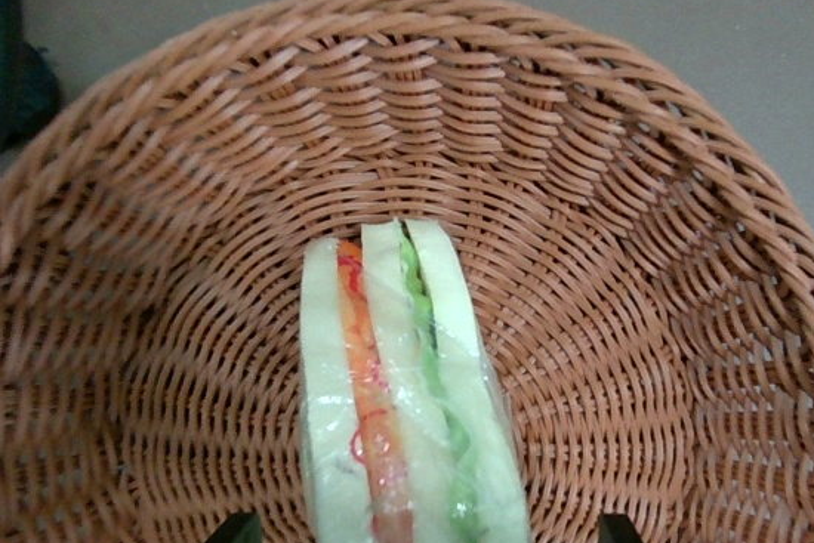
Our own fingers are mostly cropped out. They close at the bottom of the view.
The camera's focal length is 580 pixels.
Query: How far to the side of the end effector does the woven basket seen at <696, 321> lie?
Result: right: 9.1 centimeters
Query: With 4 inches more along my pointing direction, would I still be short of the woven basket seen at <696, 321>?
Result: no
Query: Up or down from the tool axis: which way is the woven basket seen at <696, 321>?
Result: up
